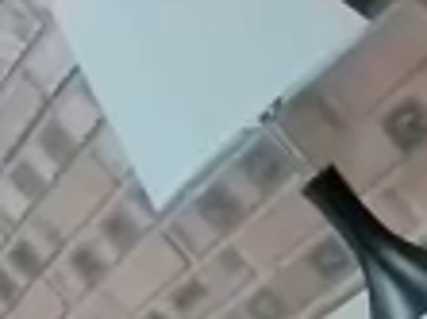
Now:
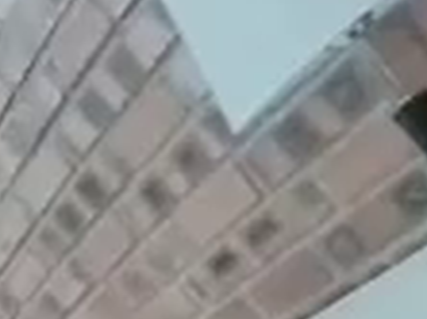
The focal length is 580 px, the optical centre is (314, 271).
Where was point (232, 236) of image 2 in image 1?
[160, 301]
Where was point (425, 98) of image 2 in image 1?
[330, 173]
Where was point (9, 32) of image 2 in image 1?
out of view
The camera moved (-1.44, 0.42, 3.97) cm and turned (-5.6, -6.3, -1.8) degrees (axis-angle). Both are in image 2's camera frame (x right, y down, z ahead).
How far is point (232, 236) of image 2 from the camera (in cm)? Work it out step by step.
In image 1: (160, 301)
Lens distortion: small
Corrected for the turn = (160, 301) rotated by (5.6, 6.3, 1.8) degrees = (227, 240)
Disparity in x = 227 - 232 = -5 px, too small to triangulate
Depth by eye ≈ 66.8 cm
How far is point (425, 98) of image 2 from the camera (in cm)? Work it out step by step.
In image 1: (330, 173)
Lens distortion: too large to triangulate
Depth by eye ≈ 40.6 cm
